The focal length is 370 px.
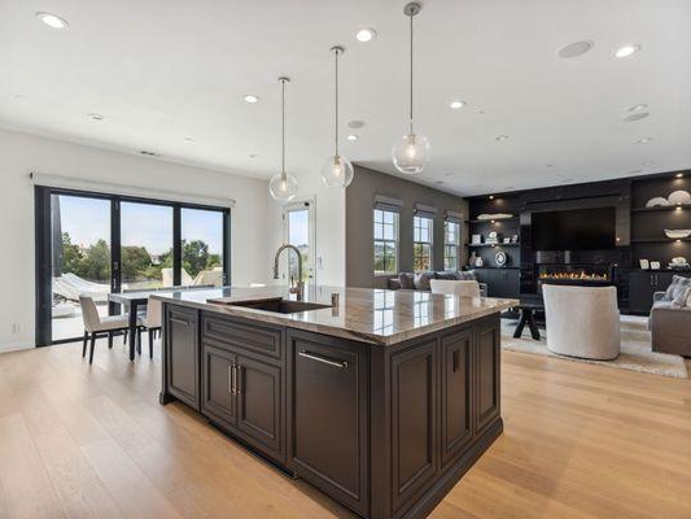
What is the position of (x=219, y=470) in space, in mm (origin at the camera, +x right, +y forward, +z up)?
(-717, 2118, -1201)

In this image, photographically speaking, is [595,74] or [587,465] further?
[595,74]

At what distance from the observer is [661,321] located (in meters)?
4.37

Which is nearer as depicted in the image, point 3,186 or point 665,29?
point 665,29

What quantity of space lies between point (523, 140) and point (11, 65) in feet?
18.8

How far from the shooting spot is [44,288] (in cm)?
499

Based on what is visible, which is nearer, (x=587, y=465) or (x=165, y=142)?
(x=587, y=465)

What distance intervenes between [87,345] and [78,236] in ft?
5.09

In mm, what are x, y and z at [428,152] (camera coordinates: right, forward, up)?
(627, 2806, 807)

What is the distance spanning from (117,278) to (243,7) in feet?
15.4

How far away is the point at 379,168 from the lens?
676cm

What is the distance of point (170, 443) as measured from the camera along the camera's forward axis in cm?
242

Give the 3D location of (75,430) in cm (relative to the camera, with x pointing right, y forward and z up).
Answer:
(-188, 259, -119)

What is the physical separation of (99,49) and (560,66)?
12.4 feet

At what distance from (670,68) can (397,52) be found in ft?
7.88

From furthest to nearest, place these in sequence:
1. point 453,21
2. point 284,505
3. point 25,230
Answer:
point 25,230, point 453,21, point 284,505

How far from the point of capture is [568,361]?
416 centimetres

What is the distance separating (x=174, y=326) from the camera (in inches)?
115

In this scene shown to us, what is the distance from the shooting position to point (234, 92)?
12.0 ft

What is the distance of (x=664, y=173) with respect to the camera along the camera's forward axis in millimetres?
7432

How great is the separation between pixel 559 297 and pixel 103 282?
243 inches

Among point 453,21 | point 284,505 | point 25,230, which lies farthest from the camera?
point 25,230

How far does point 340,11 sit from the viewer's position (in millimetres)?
2449
